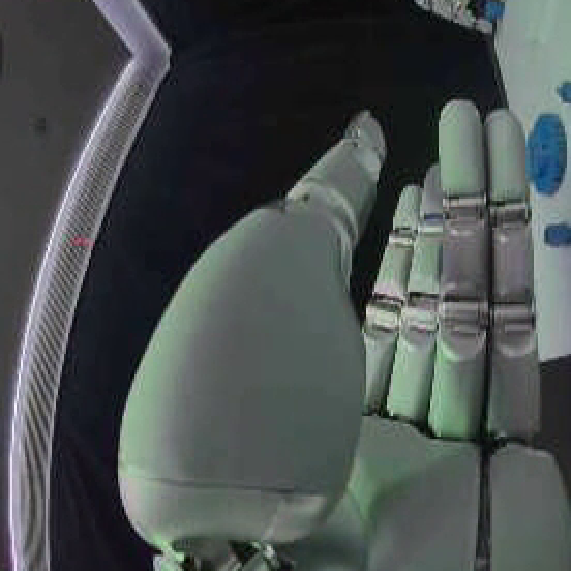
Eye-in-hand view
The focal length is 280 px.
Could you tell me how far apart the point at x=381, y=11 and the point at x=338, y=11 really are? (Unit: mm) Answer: 183mm
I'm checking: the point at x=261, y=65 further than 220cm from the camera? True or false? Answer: False
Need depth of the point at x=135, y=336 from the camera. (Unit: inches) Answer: 36.3in
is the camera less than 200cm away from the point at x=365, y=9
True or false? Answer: True
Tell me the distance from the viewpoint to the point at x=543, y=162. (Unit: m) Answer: 0.163m
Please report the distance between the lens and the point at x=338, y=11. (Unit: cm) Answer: 88.1cm
